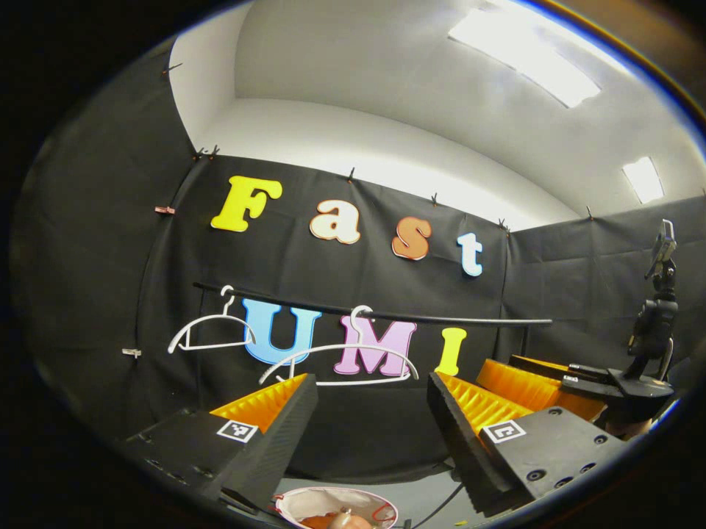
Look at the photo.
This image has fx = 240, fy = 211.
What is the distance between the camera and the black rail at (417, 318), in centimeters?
Its depth is about 43.3 cm.

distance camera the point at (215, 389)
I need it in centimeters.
Roughly 74.0 cm.

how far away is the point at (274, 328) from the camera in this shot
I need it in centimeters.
87.8 cm or so.

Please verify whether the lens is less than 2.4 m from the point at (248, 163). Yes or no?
Yes.

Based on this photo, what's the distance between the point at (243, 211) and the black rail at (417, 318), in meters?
Estimated: 0.954 m.

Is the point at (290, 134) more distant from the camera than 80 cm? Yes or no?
Yes.

